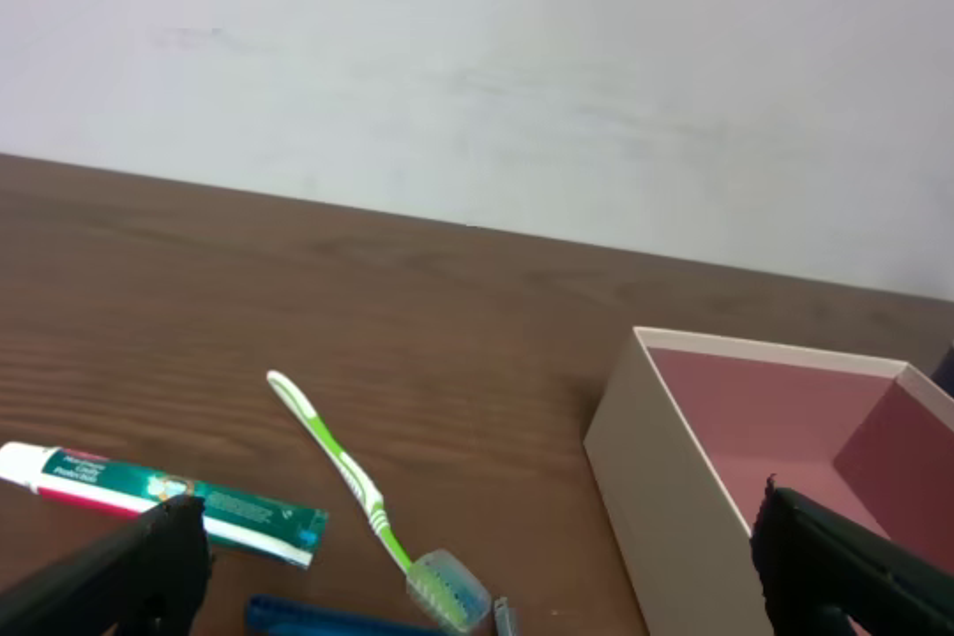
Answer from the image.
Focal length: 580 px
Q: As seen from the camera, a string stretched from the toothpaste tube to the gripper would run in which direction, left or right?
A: right
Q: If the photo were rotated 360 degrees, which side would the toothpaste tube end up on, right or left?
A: left
